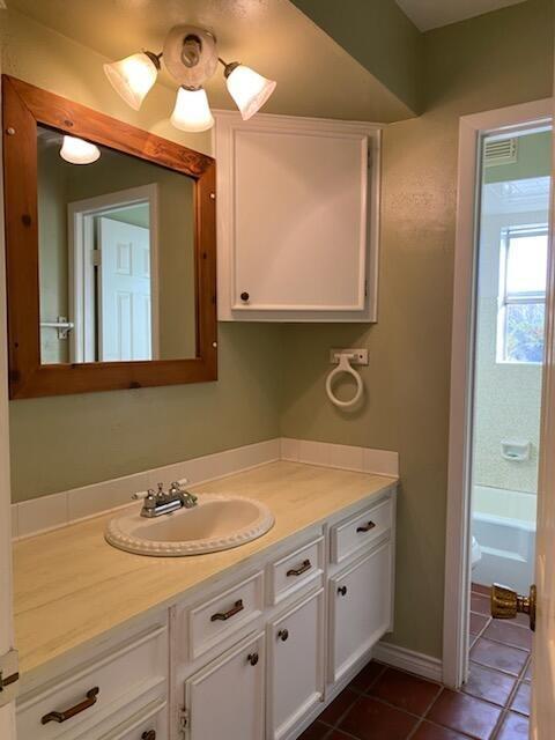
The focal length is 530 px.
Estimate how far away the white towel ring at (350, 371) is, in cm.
229.9
